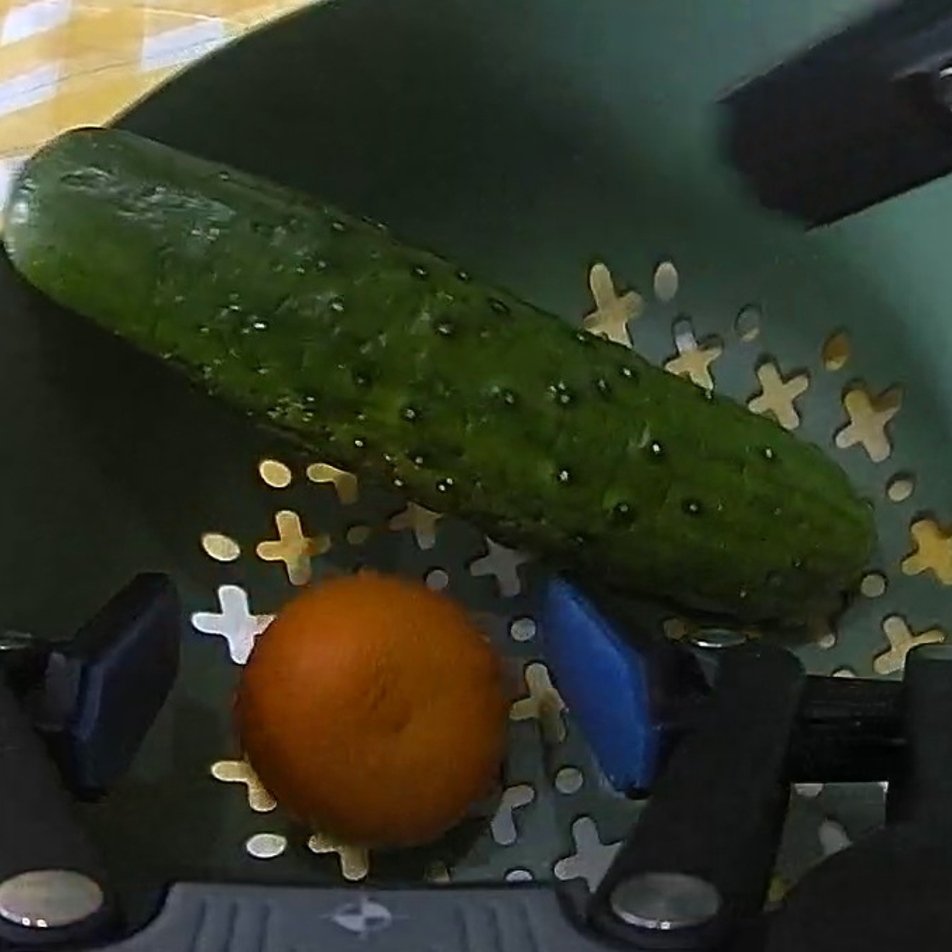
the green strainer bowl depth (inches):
8.1
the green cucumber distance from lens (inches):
6.1
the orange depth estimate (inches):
5.9
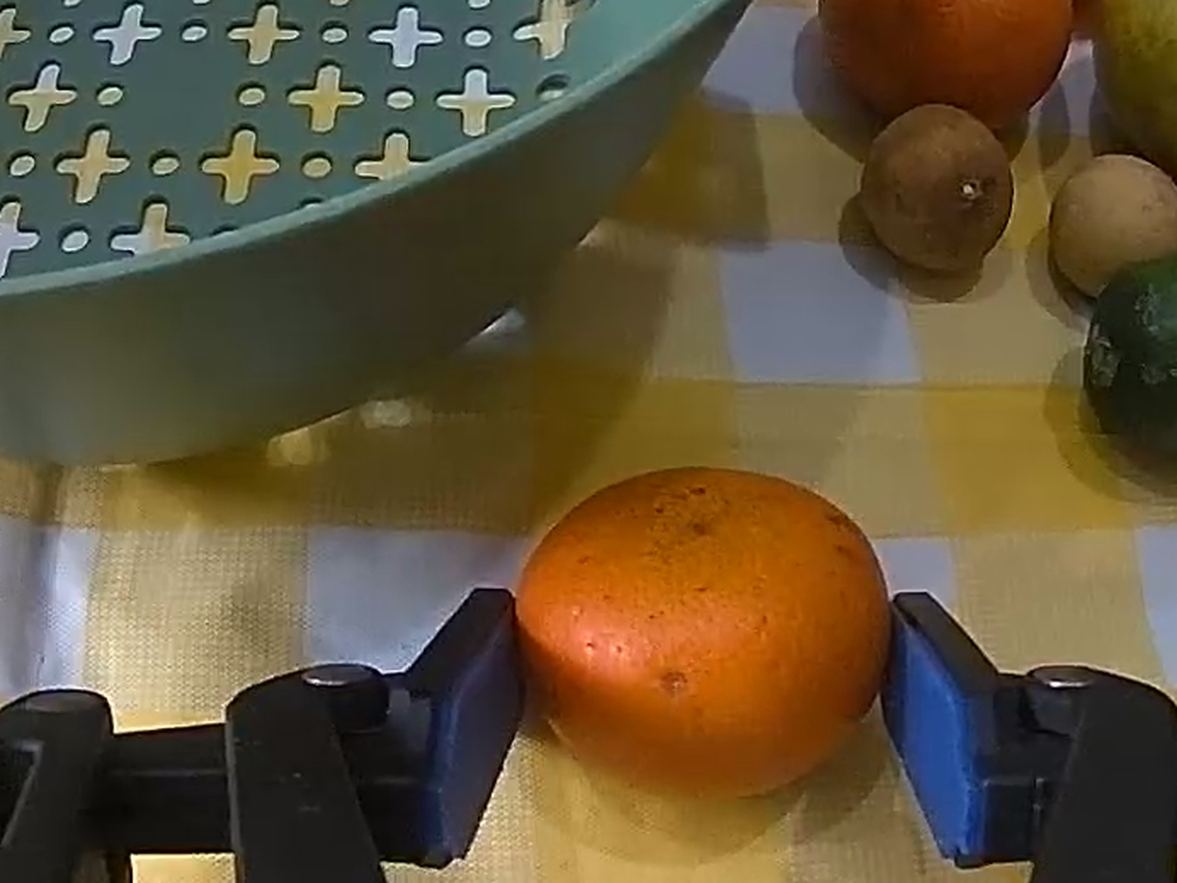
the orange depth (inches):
5.2
